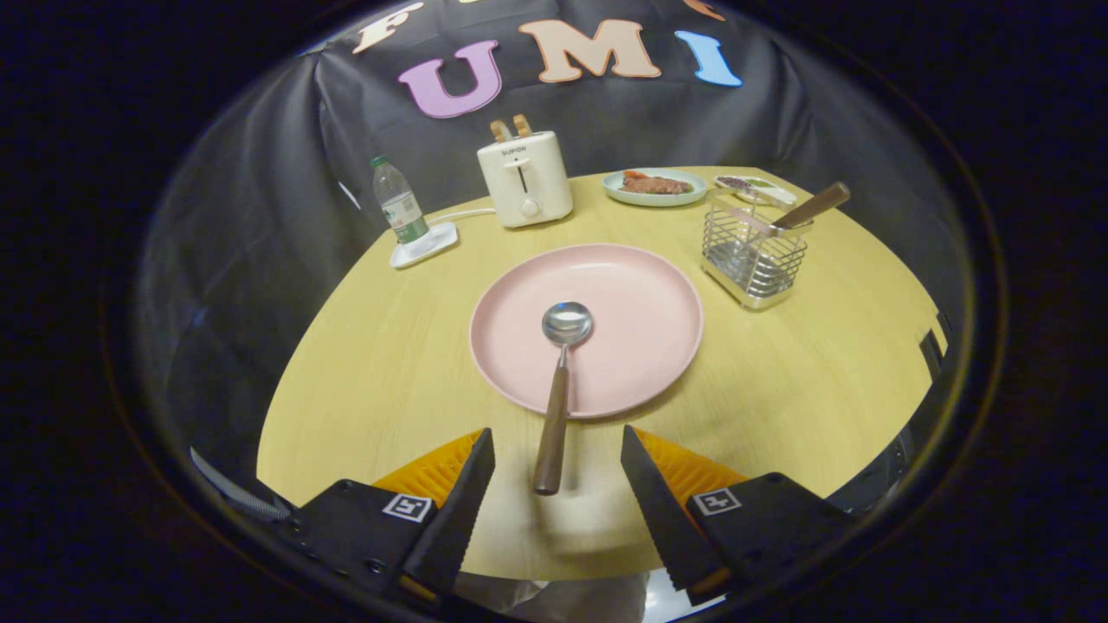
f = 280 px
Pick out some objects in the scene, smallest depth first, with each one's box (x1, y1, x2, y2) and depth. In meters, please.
utensil with wooden handle: [532, 302, 593, 495], 0.254 m
pink plate: [470, 244, 704, 418], 0.256 m
white toaster: [477, 115, 573, 228], 0.369 m
green plastic bottle: [370, 156, 428, 244], 0.376 m
small white dish: [714, 176, 797, 209], 0.404 m
meat: [621, 171, 692, 195], 0.462 m
small white dish: [602, 167, 708, 207], 0.499 m
small white dish: [390, 222, 458, 269], 0.506 m

